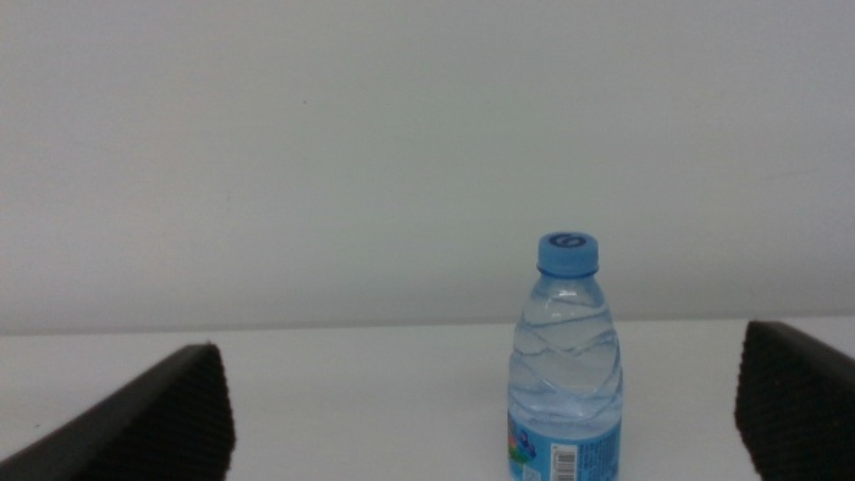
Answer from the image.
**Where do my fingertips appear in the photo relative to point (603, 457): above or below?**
above

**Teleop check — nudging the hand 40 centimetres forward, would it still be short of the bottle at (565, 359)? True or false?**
false

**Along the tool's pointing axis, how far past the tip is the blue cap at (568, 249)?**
about 19.8 centimetres

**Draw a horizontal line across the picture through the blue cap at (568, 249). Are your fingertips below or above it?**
below

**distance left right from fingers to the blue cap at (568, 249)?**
4.8 centimetres to the right

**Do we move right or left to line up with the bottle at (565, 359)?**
right

